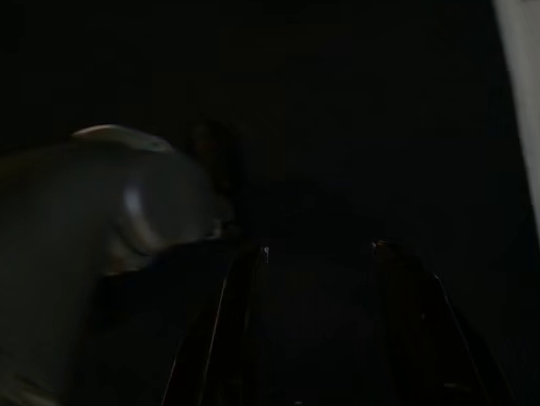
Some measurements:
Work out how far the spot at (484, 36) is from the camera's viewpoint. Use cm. 60.1 centimeters
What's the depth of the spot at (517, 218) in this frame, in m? 0.632 meters
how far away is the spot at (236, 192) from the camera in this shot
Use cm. 62.7 centimeters
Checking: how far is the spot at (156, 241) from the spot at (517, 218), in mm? 571 millimeters
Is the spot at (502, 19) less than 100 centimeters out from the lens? Yes
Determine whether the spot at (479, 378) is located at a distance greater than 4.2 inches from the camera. No
